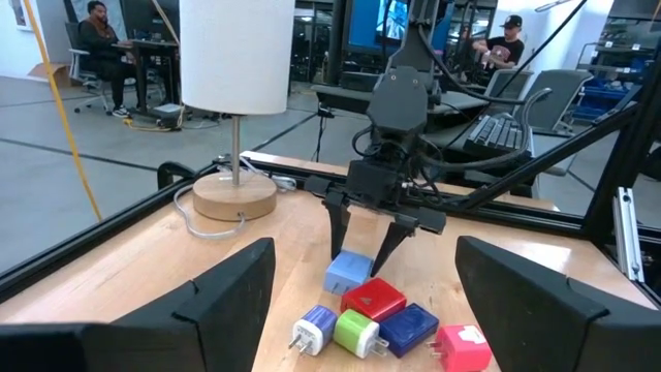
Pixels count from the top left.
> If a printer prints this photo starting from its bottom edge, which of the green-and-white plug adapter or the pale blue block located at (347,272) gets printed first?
the green-and-white plug adapter
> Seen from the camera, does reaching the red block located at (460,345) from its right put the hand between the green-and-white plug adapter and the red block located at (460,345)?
no
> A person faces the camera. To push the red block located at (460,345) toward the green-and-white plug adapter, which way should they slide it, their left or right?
right
